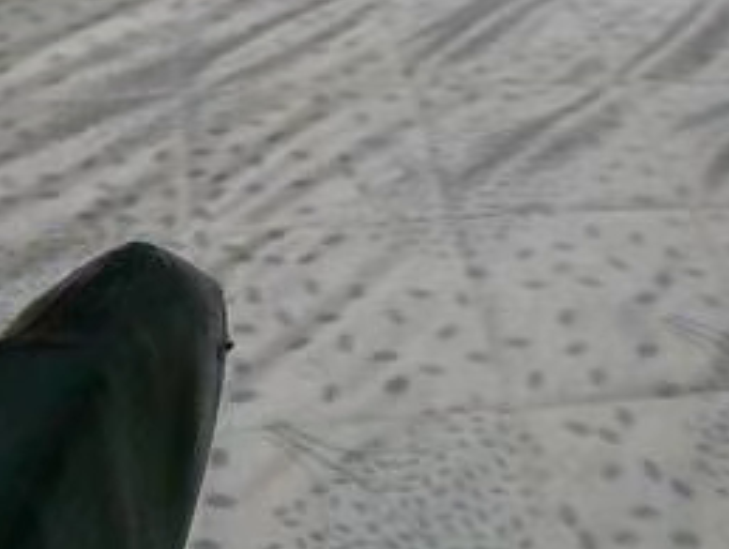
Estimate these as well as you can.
> What is the Euclidean distance between the surface at (322, 280) and the surface at (347, 125), in cm? Tell me briefly.
Somewhere around 10.0 centimetres.
> If I drew a straight line from the surface at (615, 527) to the surface at (212, 313), how long would it be, in cm? Tell me briefly.
I'd say 25.8 centimetres.
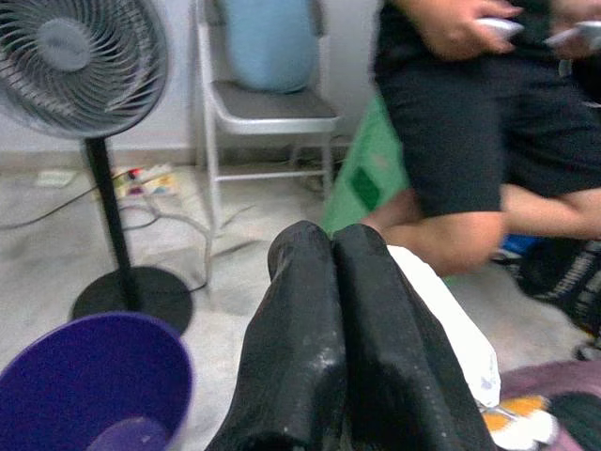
> What is the Euclidean distance between the surface at (370, 118) and the surface at (201, 344), in cm? Tell me briefly.
Somewhere around 68.4 centimetres.
> If I drew a straight line from the surface at (113, 287) to the surface at (588, 248), how long would it be, in cm? Tell me briefly.
I'd say 121.8 centimetres.
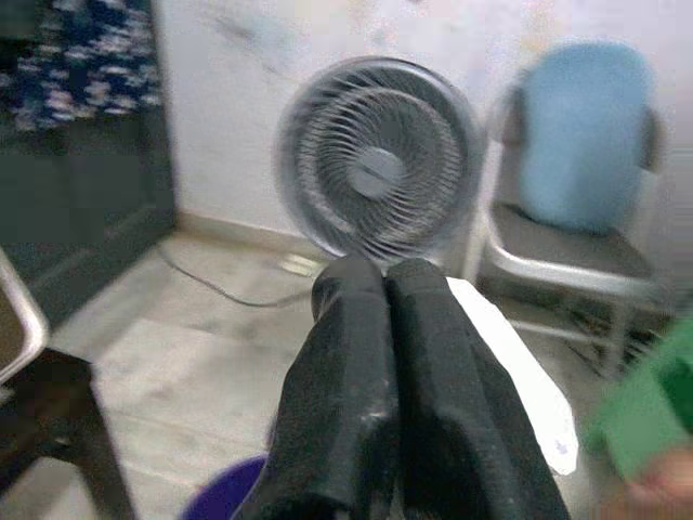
> What is the Euclidean distance between the surface at (447, 325) and the surface at (383, 62), in cm? Tell me briefly.
Somewhere around 49.5 centimetres.
> If I drew a straight line from the surface at (296, 171) to the surface at (623, 204), how long would it be, in cm? Tell me briefly.
I'd say 87.4 centimetres.
